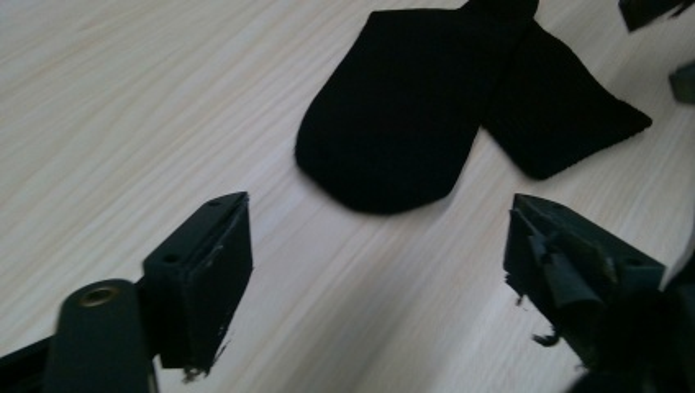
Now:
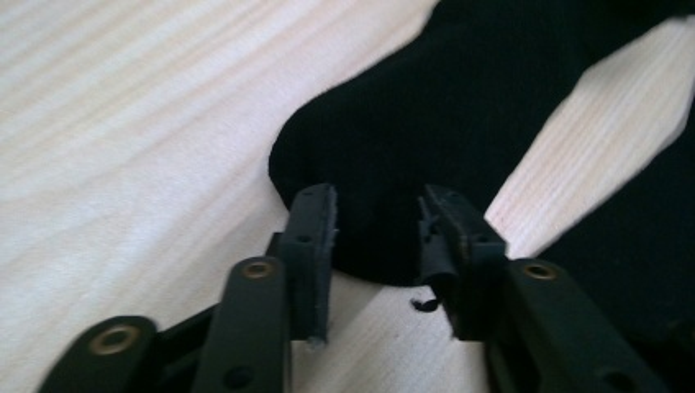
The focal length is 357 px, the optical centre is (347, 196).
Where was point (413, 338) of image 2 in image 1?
out of view
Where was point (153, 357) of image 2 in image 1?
on the gripper
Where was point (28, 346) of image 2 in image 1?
out of view
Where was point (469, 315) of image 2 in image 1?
on the gripper
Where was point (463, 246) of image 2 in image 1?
on the gripper
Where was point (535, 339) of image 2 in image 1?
on the gripper
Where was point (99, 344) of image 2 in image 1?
on the gripper
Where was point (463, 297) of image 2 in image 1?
on the gripper
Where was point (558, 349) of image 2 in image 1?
on the gripper
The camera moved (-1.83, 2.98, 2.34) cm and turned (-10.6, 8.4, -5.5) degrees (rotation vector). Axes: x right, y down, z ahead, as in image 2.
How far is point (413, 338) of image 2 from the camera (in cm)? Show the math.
Same point in image 1: out of view, so can't triangulate
Depth by eye ~ 11.9 cm
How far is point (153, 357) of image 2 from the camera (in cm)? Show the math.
Same point in image 1: it moves with the camera, so can't triangulate
Depth by eye ~ 5.7 cm
